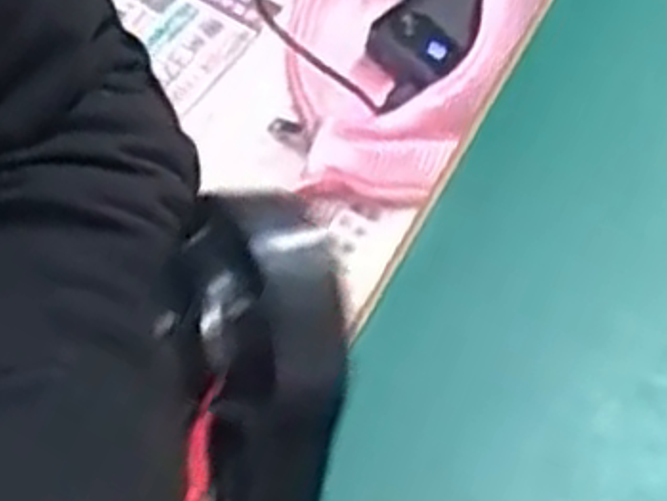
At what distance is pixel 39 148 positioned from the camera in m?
0.318

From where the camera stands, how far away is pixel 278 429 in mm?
140

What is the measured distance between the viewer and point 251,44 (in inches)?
28.90

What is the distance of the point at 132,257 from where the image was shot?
303 millimetres

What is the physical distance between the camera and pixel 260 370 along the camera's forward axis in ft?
0.453

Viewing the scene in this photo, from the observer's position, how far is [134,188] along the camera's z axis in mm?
323

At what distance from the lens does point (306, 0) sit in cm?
75.5

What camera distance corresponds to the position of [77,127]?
33.1cm

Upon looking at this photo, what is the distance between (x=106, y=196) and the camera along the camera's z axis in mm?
316
